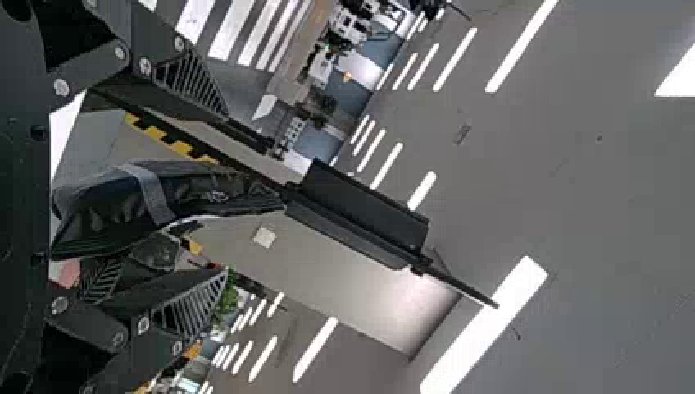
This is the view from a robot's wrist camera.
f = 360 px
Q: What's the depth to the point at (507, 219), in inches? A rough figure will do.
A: 104 inches
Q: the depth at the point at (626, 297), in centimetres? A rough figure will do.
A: 159 centimetres
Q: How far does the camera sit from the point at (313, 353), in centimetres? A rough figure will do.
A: 492 centimetres
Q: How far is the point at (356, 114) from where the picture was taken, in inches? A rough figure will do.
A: 477 inches
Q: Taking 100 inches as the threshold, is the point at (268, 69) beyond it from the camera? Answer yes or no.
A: yes
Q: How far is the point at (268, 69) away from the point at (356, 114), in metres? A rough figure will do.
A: 7.01 metres
